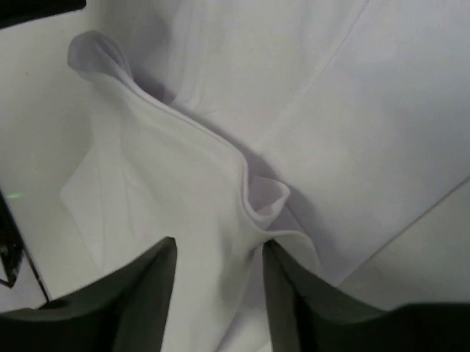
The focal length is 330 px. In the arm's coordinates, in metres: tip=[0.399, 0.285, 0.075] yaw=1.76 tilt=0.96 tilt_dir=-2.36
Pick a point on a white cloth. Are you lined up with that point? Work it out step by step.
White cloth: pixel (157, 176)
Spot straight below the gripper: (275, 227)
Error right in the picture ≈ -0.094 m
Error up in the picture ≈ 0.025 m
Picture right, in the arm's axes = (cos(yaw), sin(yaw)) = (cos(1.76), sin(1.76)) = (-0.188, 0.982)
Picture up, in the arm's axes = (-sin(yaw), cos(yaw)) = (-0.982, -0.188)
Move = error right × picture right + error up × picture up = -0.094 × (-0.188, 0.982) + 0.025 × (-0.982, -0.188) = (-0.007, -0.097) m
New position = tip + move = (0.399, 0.285) + (-0.007, -0.097) = (0.392, 0.188) m
Length of the move = √((-0.007)² + (-0.097)²) = 0.097 m
Lined up (within 0.02 m)? 0.097 ≥ 0.02, so no
